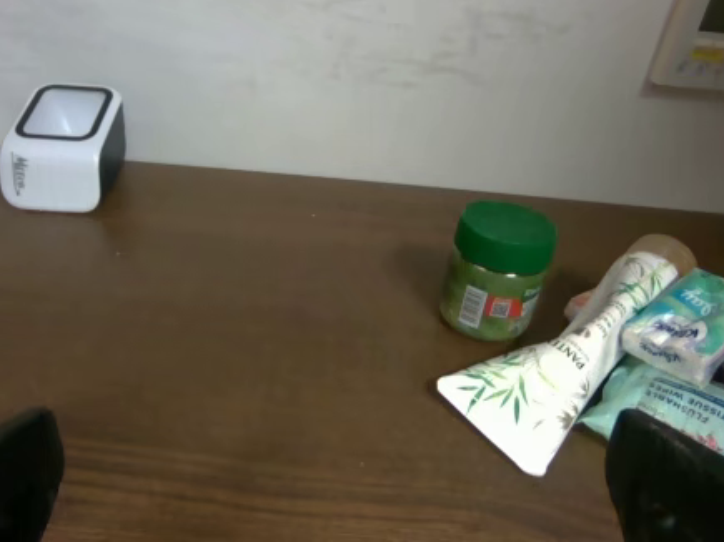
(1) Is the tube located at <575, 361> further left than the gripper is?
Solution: no
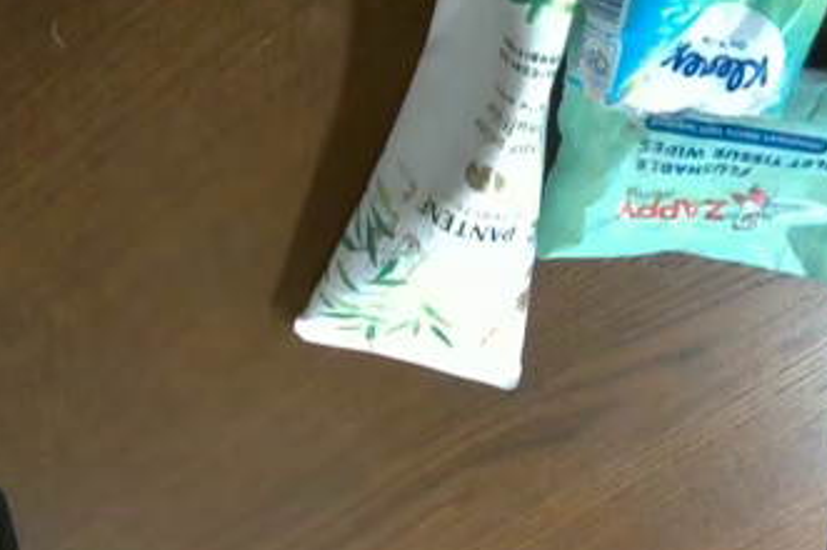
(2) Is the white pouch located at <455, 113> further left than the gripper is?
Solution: no
